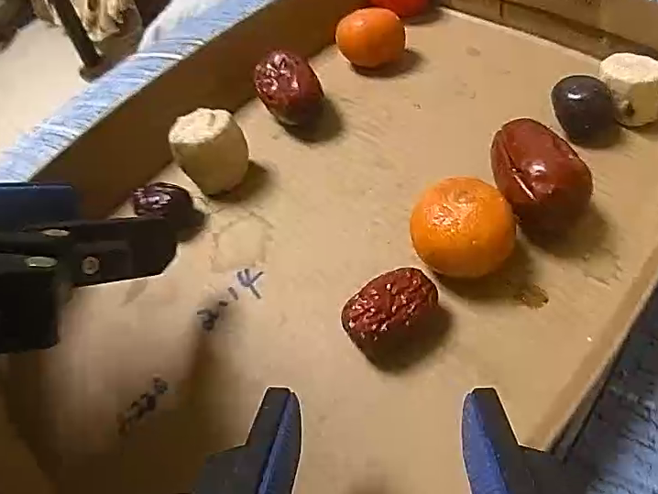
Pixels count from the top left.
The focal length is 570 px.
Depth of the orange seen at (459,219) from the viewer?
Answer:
0.162 meters
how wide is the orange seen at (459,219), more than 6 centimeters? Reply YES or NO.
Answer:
NO
